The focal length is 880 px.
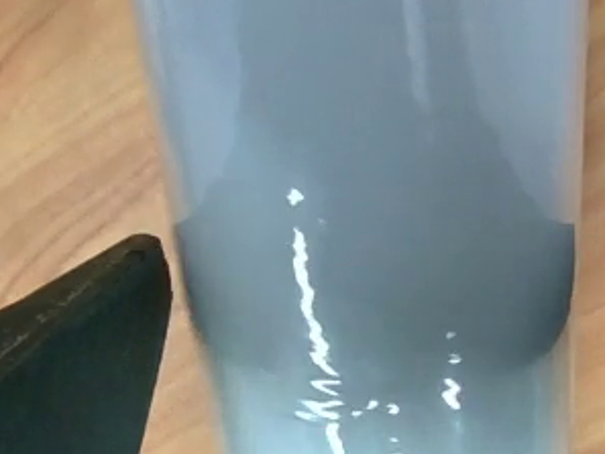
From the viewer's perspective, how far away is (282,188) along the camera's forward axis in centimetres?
11.9

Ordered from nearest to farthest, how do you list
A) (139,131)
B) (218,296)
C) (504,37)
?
(504,37)
(218,296)
(139,131)

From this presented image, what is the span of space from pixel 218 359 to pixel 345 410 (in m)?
0.022

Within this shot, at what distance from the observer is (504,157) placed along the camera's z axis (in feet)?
0.392

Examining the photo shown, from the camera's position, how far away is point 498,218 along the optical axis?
123 mm

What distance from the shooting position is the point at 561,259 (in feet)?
0.442

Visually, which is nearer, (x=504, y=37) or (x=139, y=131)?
(x=504, y=37)

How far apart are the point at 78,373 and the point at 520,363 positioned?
0.065 meters

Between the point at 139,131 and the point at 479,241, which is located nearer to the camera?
the point at 479,241

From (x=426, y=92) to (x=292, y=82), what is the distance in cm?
1.7

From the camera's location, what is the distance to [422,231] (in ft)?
0.393

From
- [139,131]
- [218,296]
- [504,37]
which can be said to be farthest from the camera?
[139,131]

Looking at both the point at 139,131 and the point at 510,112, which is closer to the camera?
the point at 510,112

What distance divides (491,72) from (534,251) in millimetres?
30

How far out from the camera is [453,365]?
0.130 meters

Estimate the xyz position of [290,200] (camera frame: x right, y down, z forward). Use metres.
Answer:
(-0.001, -0.004, 0.120)

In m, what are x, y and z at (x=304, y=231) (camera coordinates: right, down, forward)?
(0.001, 0.000, 0.121)

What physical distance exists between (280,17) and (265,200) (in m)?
0.026

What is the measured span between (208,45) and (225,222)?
2.6 cm

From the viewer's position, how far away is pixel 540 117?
122 mm

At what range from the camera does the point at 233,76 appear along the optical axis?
0.377 ft

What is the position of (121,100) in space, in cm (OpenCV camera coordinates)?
(-3.6, -2.6, 18.0)

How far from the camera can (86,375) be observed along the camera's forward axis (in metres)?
0.118
